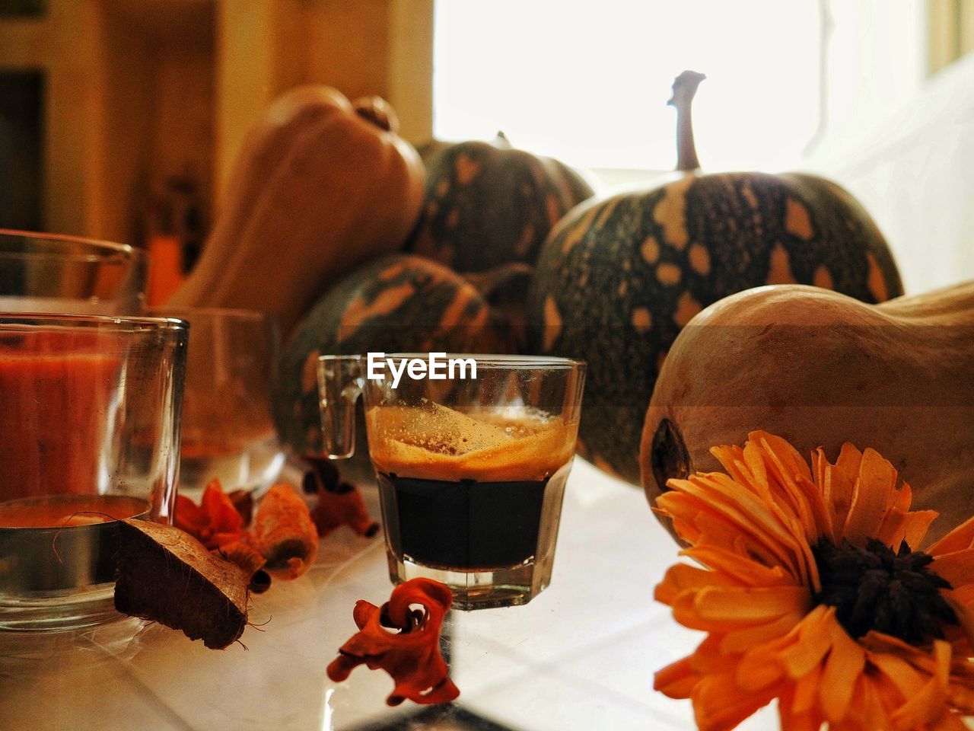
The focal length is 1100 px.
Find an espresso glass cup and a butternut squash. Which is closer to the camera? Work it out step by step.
Espresso glass cup: pixel (463, 462), depth ≈ 32.9 cm
Butternut squash: pixel (307, 205), depth ≈ 59.7 cm
Comparison: 32.9 < 59.7
Closer to the camera: espresso glass cup
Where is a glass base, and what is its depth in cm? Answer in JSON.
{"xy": [476, 583], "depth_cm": 33.8}
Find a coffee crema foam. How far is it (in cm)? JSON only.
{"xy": [469, 444], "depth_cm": 33.1}
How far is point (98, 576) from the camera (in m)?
0.322
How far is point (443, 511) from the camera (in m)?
0.335
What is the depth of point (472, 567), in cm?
33.7
